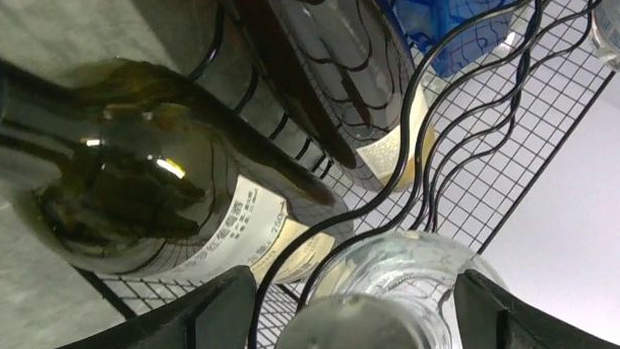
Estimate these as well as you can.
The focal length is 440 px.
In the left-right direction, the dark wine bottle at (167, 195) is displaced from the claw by six centimetres to the left.
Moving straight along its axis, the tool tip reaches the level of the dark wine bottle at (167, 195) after one centimetre.
